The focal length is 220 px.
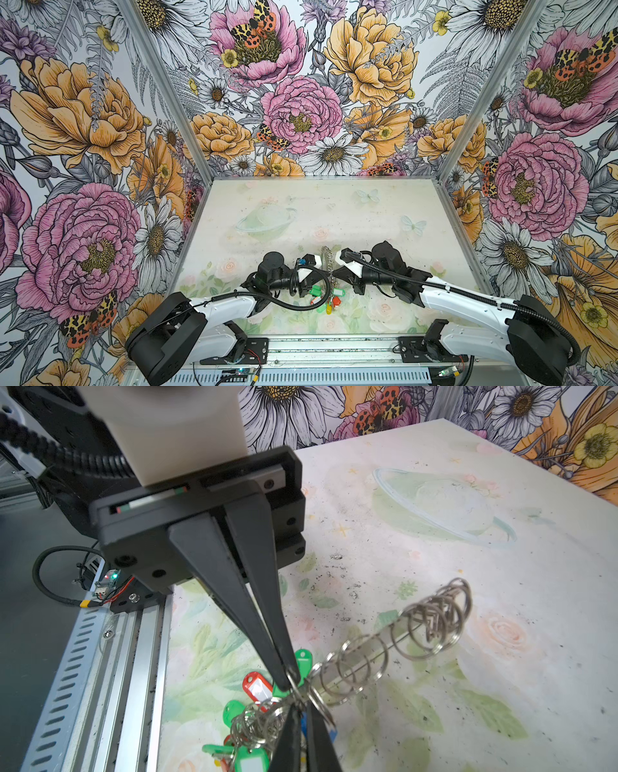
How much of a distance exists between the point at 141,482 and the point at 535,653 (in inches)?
14.38

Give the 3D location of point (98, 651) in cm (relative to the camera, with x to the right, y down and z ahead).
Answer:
(-25.5, 7.1, 27.1)

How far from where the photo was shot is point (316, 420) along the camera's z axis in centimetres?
56.6

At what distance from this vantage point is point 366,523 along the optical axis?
370 millimetres

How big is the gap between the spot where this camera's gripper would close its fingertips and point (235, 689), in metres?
0.162

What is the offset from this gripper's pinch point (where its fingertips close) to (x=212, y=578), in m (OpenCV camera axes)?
(-0.037, -0.055, -0.002)

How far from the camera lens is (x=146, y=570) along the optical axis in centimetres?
10.5

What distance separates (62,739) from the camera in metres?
0.218

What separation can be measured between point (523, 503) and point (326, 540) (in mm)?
346

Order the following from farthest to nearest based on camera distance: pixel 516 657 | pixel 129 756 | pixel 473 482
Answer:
1. pixel 473 482
2. pixel 516 657
3. pixel 129 756

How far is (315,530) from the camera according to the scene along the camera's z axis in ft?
1.213

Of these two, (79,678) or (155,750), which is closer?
(155,750)

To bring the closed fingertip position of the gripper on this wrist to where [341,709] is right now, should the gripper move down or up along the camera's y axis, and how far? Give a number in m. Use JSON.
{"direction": "down", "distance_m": 0.060}

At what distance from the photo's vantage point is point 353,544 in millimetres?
342

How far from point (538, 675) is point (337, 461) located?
484 mm

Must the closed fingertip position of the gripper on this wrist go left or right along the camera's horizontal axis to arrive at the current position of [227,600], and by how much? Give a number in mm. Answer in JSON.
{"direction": "left", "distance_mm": 31}

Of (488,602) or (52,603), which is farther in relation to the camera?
(52,603)

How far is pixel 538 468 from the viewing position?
0.430 meters

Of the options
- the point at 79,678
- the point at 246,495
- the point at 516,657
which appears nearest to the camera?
the point at 246,495

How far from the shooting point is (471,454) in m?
0.476

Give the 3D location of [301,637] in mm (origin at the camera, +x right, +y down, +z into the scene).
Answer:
(-2, 53, 260)

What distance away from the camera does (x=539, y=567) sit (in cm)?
29.4

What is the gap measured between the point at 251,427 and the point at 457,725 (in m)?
0.657

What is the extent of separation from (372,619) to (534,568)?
24.0 cm

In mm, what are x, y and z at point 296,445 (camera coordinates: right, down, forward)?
(-15, -373, 596)

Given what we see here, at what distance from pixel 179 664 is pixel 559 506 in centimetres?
61.9

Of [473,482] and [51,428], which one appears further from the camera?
[473,482]
